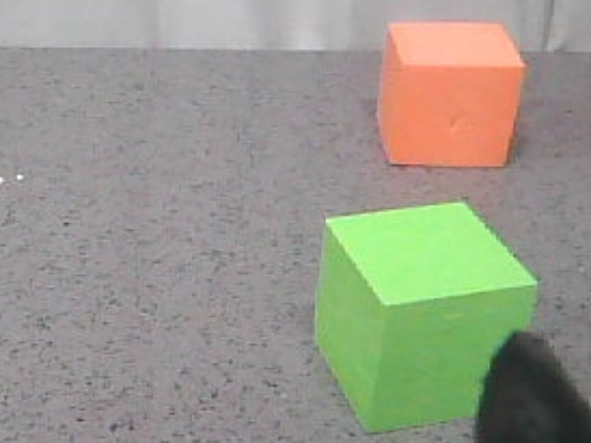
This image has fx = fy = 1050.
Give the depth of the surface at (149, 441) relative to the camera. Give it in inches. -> Approx. 15.8 in
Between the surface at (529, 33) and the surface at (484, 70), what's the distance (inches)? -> Approx. 7.3 in
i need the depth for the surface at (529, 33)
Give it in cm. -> Approx. 73.4 cm
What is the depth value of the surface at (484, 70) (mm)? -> Approx. 564 mm
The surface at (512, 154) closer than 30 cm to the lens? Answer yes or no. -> No
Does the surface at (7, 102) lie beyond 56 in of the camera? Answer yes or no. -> No
